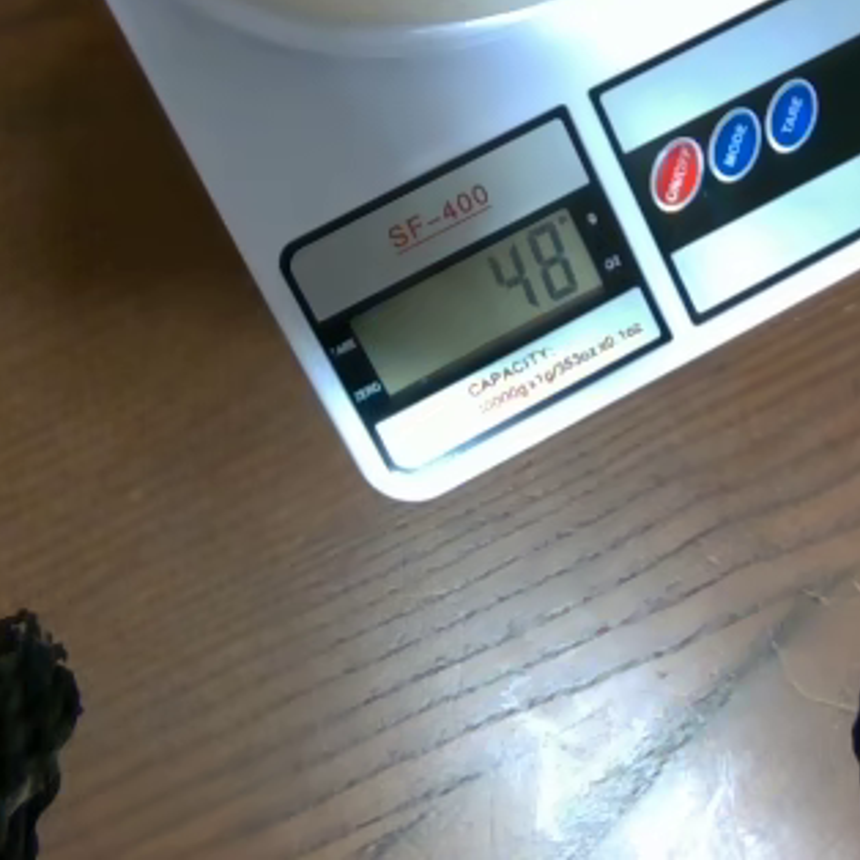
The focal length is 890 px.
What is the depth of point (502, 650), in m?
0.209
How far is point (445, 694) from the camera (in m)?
0.207
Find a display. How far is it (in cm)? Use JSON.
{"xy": [529, 275], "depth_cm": 18.9}
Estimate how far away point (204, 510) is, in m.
0.200
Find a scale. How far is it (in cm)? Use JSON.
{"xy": [535, 201], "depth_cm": 18.8}
